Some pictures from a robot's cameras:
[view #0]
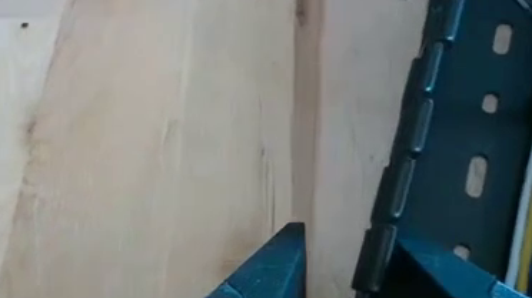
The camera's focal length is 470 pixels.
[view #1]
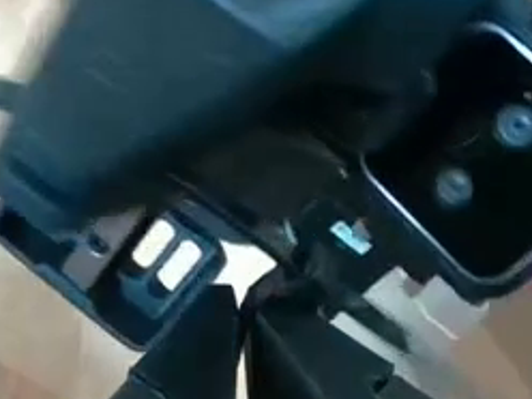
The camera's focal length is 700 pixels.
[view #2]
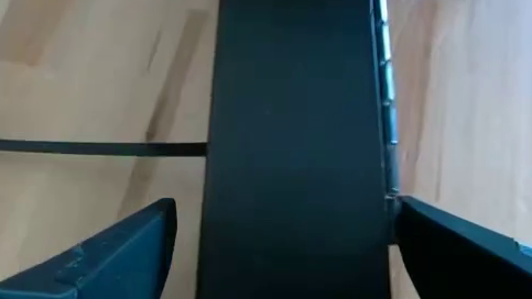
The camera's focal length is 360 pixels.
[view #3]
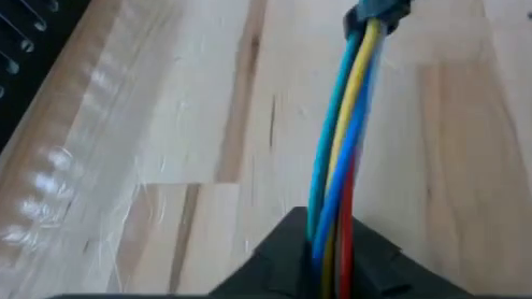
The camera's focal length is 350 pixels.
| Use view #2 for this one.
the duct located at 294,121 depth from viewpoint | 107 mm. |
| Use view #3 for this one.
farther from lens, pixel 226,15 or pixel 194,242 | Pixel 226,15. |
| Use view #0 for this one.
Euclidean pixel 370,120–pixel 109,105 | 91 mm. |
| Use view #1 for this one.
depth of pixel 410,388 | 74 mm. |
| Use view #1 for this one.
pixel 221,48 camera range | 87 mm. |
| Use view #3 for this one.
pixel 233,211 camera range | 108 mm. |
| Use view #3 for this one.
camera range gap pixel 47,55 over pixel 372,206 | 80 mm. |
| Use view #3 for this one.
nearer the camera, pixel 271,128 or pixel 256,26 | Pixel 271,128. |
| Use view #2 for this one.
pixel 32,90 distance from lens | 164 mm. |
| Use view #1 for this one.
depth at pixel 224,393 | 70 mm. |
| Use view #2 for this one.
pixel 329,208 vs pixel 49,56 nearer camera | Pixel 329,208. |
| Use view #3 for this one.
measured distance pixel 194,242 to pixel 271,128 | 44 mm. |
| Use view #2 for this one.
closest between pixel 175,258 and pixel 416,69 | Pixel 175,258. |
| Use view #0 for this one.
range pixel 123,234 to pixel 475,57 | 121 mm. |
